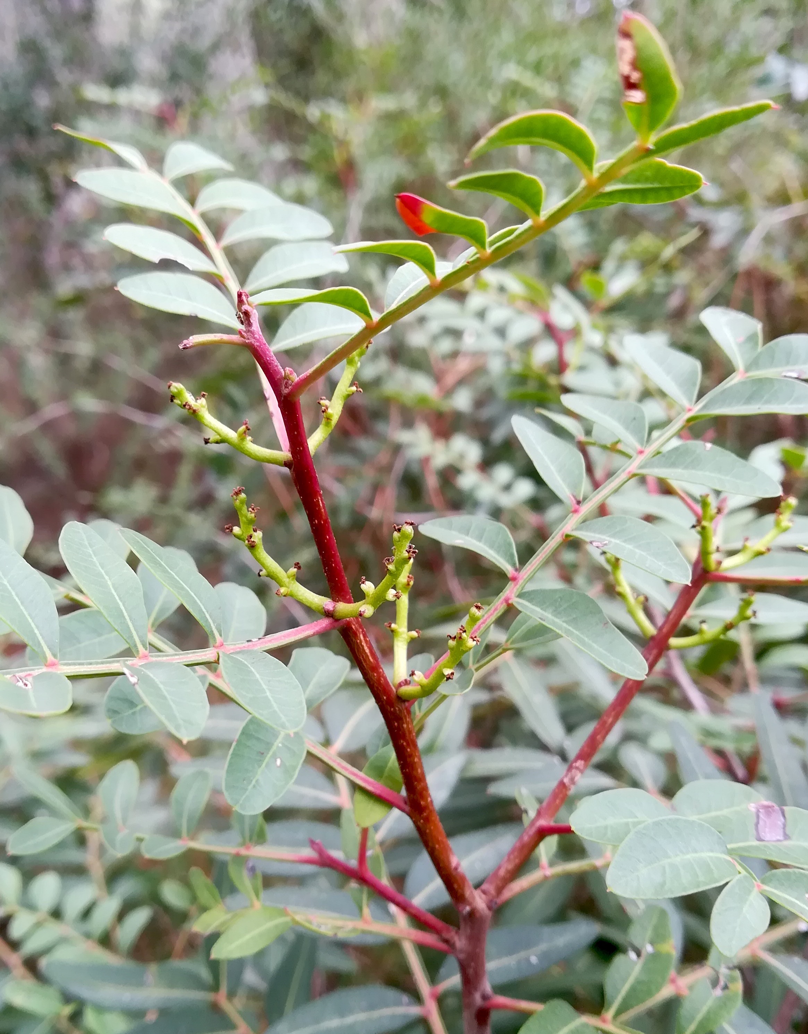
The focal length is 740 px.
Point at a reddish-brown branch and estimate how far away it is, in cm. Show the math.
Pixel: (355, 625)
Edge pixels: (239, 295), (458, 903)
Apparent size = sqrt((458 - 239)^2 + (903 - 295)^2) = 646 px
Actual size ≈ 11.2 cm
Distance from the camera = focal length * actual size / apparent size = 740 * 11.2 / 646 = 12.8 cm
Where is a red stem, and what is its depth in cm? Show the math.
Pixel: (591, 741)
Edge pixels: (489, 903), (703, 571)
Apparent size = sqrt((703 - 489)^2 + (903 - 571)^2) = 395 px
Actual size ≈ 8.3 cm
Distance from the camera = focal length * actual size / apparent size = 740 * 8.3 / 395 = 15.5 cm
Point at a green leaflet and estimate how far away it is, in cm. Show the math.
Pixel: (711, 469)
Edge pixels: (645, 460), (779, 485)
Apparent size = sqrt((779 - 645)^2 + (485 - 460)^2) = 136 px
Actual size ≈ 2.7 cm
Distance from the camera = focal length * actual size / apparent size = 740 * 2.7 / 136 = 14.7 cm
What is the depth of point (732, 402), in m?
0.155
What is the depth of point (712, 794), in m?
0.134
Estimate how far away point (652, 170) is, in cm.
9.9
